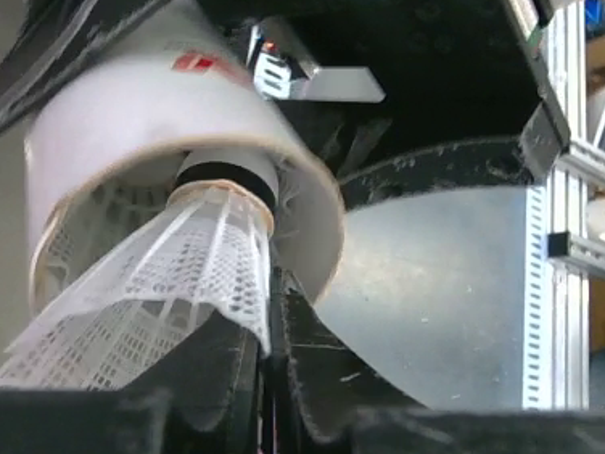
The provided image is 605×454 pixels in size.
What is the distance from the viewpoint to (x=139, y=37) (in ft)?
0.491

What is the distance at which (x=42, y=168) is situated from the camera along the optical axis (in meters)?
0.126

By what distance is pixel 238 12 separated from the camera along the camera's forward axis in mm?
179

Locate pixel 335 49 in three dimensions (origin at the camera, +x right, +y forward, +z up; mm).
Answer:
(9, 181, 52)

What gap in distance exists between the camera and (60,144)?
0.125 meters

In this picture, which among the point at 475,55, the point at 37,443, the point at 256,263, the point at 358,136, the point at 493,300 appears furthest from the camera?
the point at 493,300

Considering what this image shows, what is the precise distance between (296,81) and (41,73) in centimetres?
42.3

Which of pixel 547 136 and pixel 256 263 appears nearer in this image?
pixel 256 263

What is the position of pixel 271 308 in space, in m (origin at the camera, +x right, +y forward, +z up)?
(-0.006, 0.116, -0.015)

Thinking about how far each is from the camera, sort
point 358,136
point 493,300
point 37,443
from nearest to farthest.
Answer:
point 37,443, point 358,136, point 493,300

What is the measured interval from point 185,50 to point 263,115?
0.029 metres

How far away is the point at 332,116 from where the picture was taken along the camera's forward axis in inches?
7.51

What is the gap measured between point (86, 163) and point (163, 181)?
0.037 meters

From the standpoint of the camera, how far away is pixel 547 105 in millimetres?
153

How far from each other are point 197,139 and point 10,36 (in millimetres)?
354

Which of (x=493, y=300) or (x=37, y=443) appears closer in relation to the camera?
(x=37, y=443)

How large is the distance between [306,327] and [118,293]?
0.107 ft

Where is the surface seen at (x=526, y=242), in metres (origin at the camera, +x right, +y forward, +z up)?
(0.251, 0.723, -0.017)

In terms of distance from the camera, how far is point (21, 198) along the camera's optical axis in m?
0.393

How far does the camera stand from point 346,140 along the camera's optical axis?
0.595 ft

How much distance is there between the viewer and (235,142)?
120 mm

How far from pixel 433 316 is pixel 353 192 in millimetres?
457

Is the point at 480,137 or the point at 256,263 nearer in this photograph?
the point at 256,263
